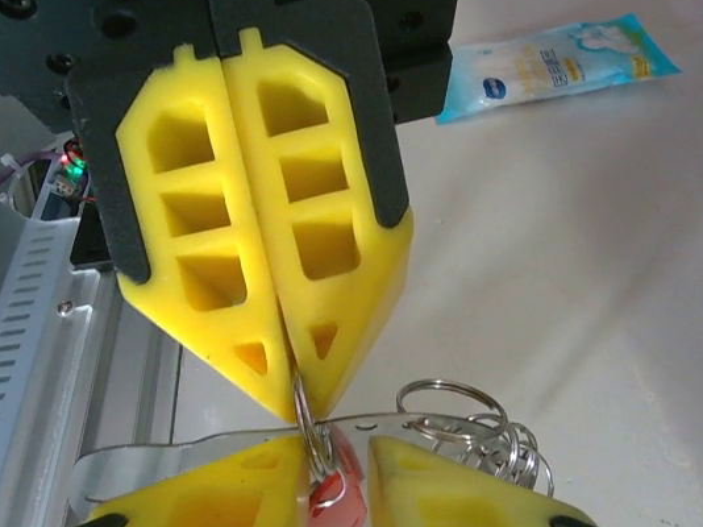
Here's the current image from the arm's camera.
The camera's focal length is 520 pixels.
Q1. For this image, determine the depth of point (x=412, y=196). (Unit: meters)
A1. 0.354 m.

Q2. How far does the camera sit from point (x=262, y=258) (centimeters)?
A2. 8.5 cm.

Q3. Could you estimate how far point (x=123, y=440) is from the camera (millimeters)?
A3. 267 mm.

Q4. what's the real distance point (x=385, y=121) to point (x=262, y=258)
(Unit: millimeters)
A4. 31 mm.

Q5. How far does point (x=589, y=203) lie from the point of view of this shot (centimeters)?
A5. 33.6 cm.

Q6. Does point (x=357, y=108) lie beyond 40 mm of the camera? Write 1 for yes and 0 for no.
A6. 1

